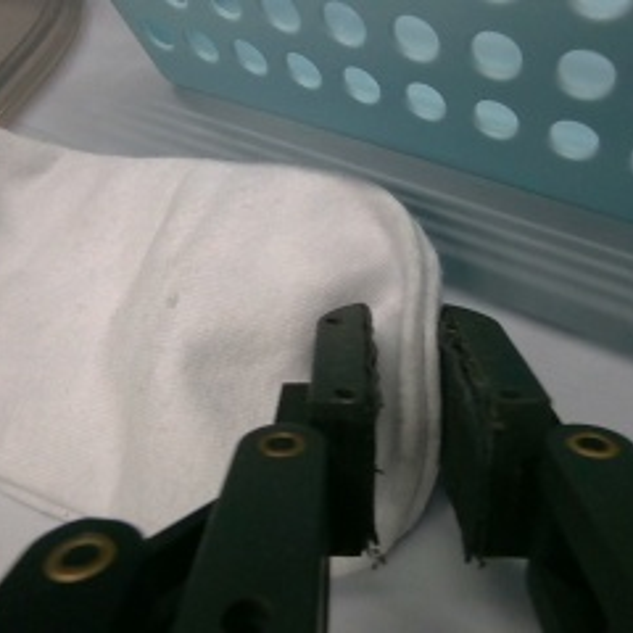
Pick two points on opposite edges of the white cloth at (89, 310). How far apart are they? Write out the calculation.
Real size ≈ 7.6 cm
Edge pixels: (22, 500), (143, 162)
Apparent size = √((143 - 22)² + (500 - 162)²) = 359 px
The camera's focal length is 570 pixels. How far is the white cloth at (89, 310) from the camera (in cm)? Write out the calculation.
Depth = focal length · real size / apparent size = 570 · 7.6 / 359 = 12.1 cm
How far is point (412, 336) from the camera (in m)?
0.093
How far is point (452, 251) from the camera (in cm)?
12.5
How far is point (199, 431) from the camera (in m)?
0.096
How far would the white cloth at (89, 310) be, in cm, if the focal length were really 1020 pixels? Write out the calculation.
Depth = focal length · real size / apparent size = 1020 · 7.6 / 359 = 21.6 cm
